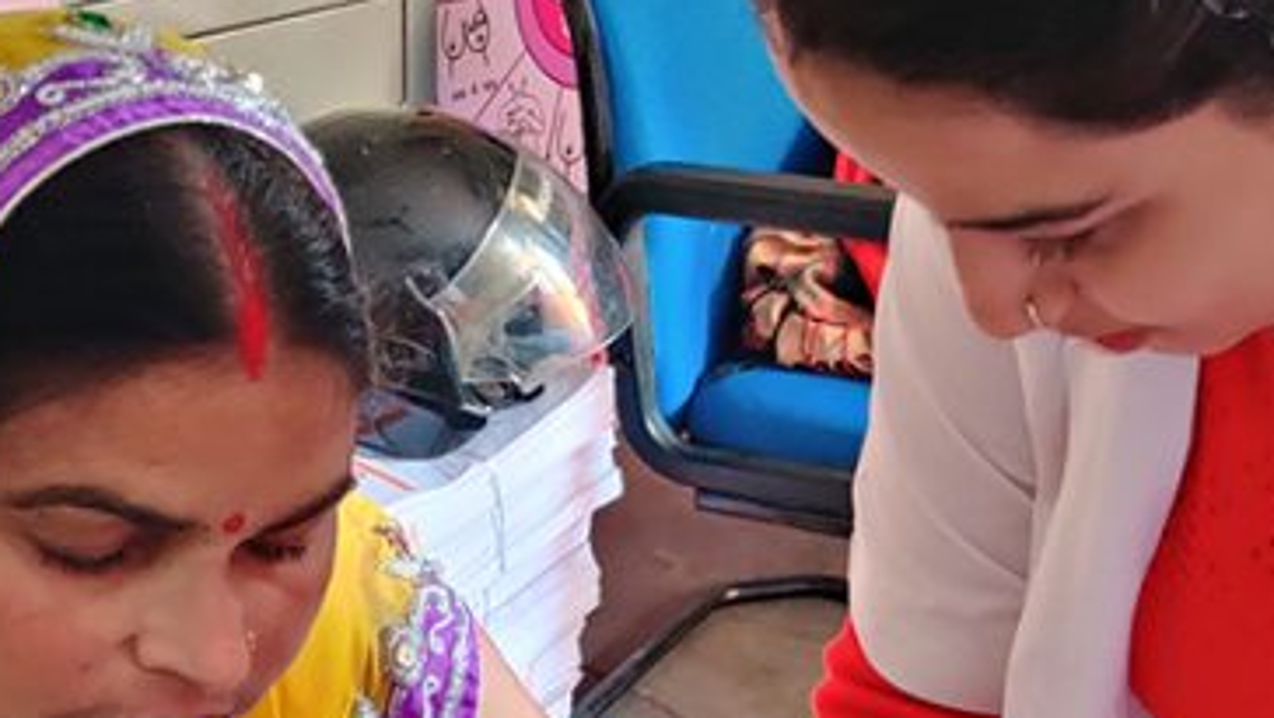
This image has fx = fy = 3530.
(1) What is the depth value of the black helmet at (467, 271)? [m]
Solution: The camera is 2.254 meters from the black helmet at (467, 271).
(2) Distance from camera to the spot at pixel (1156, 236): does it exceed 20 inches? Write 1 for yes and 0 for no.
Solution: 1
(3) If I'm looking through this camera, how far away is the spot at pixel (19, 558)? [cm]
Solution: It's roughly 114.8 centimeters from the lens.
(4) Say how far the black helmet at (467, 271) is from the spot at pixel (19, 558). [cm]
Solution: Just about 113.4 centimeters.
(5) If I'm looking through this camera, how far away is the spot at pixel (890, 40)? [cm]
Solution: Estimated at 89.8 centimeters.
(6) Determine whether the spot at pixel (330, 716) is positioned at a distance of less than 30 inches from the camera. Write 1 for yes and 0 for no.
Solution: 0
